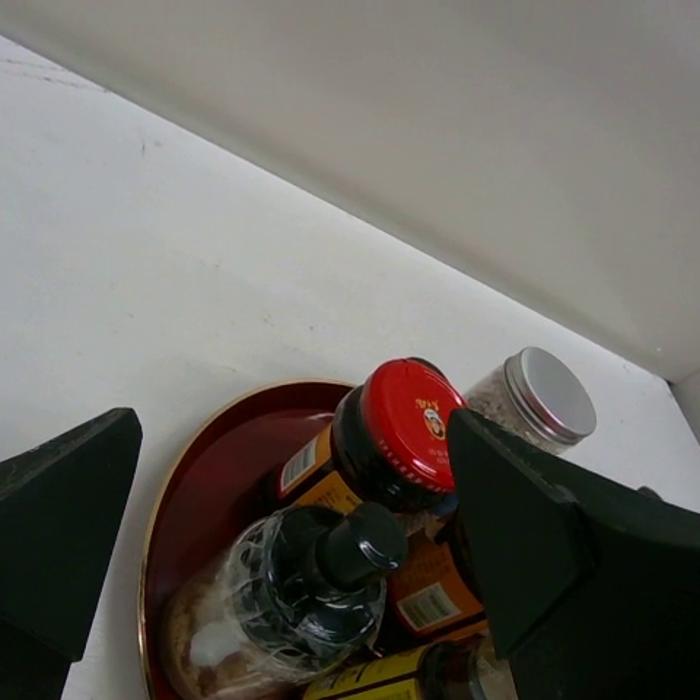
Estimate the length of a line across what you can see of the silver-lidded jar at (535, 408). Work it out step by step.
Physical size ≈ 5.4 cm
Opposite edges: (502, 365), (566, 448)
Size in pixels = sqrt((566 - 502)^2 + (448 - 365)^2) = 105 px
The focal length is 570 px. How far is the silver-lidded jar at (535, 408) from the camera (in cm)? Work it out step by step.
Depth = focal length * physical size / size in pixels = 570 * 5.4 / 105 = 29.3 cm
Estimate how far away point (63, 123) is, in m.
0.46
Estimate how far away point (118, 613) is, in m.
0.27
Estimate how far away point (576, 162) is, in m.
0.61
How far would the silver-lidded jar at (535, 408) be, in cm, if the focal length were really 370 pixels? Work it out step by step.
Depth = focal length * physical size / size in pixels = 370 * 5.4 / 105 = 19.0 cm
